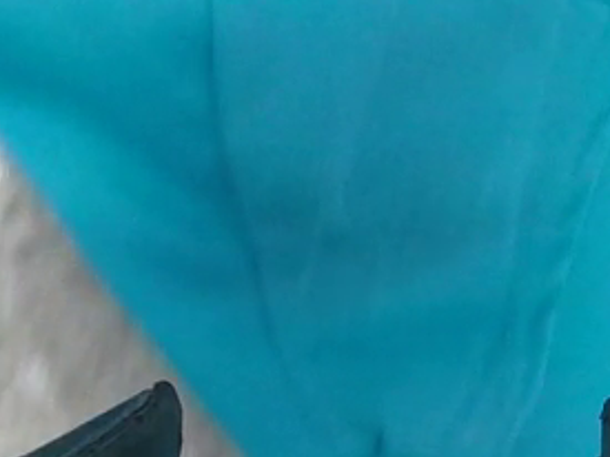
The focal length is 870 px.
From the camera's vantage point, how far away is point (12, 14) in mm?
211

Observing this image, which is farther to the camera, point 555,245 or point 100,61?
point 555,245

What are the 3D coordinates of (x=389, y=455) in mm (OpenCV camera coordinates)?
(24, 65, 243)

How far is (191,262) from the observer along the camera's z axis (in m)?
0.228

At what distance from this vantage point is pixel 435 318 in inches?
9.62

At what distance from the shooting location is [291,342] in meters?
0.233

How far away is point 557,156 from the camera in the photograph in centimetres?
25.1

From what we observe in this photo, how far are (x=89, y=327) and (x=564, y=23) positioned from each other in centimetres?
15.6

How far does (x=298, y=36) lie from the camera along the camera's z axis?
0.763ft

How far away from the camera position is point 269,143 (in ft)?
0.759

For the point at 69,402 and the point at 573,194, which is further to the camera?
the point at 573,194

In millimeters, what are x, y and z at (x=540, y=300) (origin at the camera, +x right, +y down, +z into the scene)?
(70, 21, 253)

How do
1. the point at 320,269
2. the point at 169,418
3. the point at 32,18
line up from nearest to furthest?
1. the point at 169,418
2. the point at 32,18
3. the point at 320,269

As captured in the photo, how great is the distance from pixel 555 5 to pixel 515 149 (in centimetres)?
4.3

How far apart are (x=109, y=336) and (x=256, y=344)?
3.7 centimetres

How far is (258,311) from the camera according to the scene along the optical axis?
0.759ft

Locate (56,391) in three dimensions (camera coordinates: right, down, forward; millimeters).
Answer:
(-62, 42, 227)

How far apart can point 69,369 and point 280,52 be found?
97 millimetres

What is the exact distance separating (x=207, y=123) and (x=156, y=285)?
1.69 inches

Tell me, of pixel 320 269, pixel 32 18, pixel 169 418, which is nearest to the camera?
pixel 169 418

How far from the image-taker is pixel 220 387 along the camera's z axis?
0.230 m

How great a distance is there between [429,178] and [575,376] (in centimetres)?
7.8

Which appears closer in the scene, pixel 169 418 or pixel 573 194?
pixel 169 418
